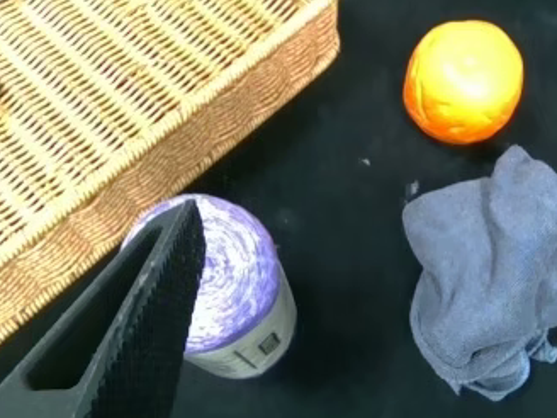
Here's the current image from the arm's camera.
What is the true 3D distance from the point at (114, 315) to the point at (50, 211)?
(A) 29.6 cm
(B) 62.6 cm
(C) 20.4 cm
(D) 43.1 cm
Answer:
C
How far off is the point at (72, 182) from whoever took this picture?
(A) 64.9 cm
(B) 19.3 cm
(C) 10.5 cm
(D) 35.4 cm
Answer:
D
Please compute the straight-line distance between the point at (204, 201) and the point at (85, 84).
(A) 19.8 cm
(B) 34.9 cm
Answer:
A
Depth order question: does the point at (204, 201) come after the point at (248, 36) going away from the camera?
(A) No
(B) Yes
Answer:
A
How far is the point at (50, 211) from where the picture was taken?
(A) 28.1 cm
(B) 7.9 cm
(C) 18.4 cm
(D) 12.1 cm
Answer:
A
i need the depth for the point at (488, 46)
(A) 11.2 cm
(B) 48.2 cm
(C) 18.3 cm
(D) 29.7 cm
Answer:
D
